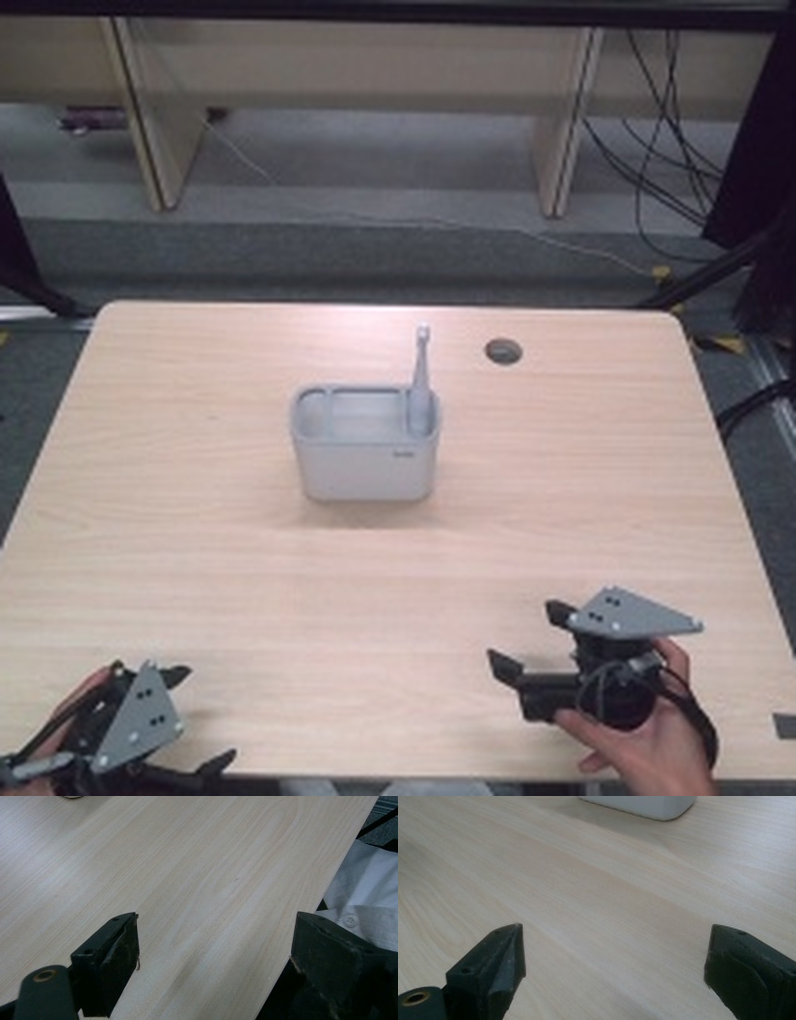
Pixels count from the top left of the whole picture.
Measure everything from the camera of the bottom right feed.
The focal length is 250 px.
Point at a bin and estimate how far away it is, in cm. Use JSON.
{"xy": [638, 798], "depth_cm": 25.6}
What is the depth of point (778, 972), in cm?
6.6
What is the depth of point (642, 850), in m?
0.239
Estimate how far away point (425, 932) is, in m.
0.212
